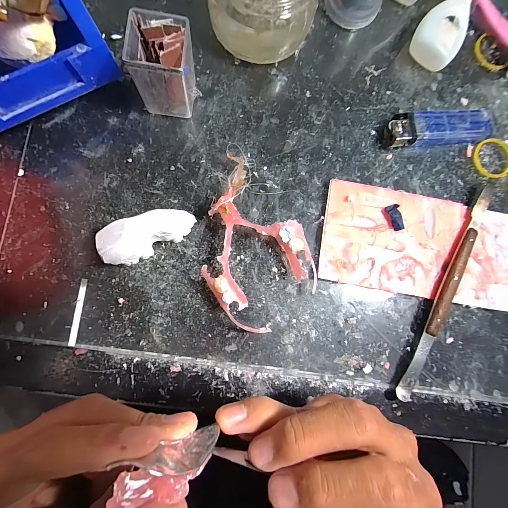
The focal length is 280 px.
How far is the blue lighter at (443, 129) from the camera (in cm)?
21.4
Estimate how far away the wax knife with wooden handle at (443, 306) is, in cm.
20.2
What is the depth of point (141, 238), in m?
0.174
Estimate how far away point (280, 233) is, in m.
0.180
